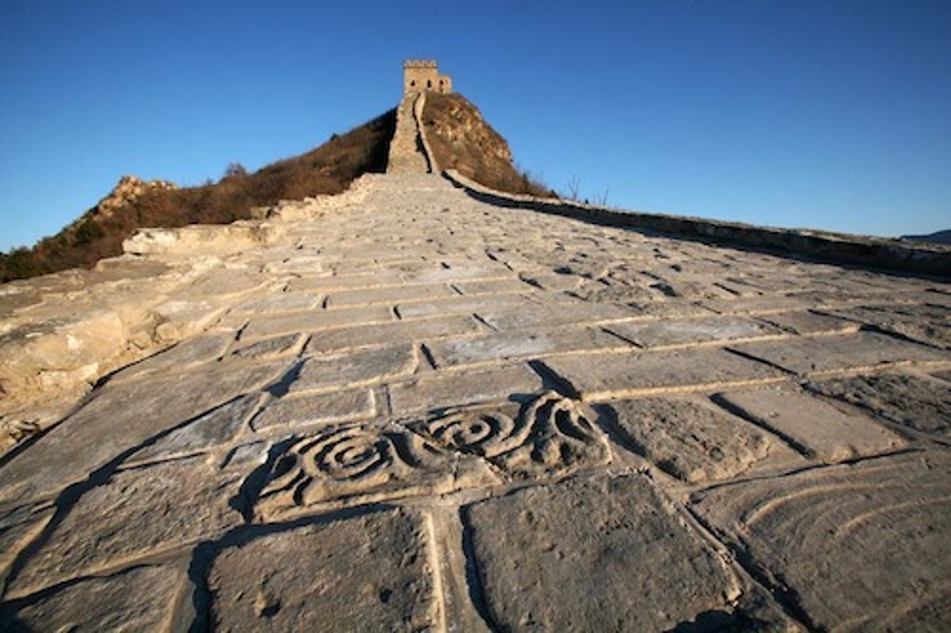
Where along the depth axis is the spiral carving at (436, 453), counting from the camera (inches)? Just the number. 28.4
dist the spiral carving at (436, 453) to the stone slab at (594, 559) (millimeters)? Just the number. 231
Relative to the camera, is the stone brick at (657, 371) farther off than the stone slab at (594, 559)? Yep.
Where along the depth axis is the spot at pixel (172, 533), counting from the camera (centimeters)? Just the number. 62.8
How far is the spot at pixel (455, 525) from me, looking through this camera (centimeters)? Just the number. 62.0
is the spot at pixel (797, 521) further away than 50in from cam Nope.
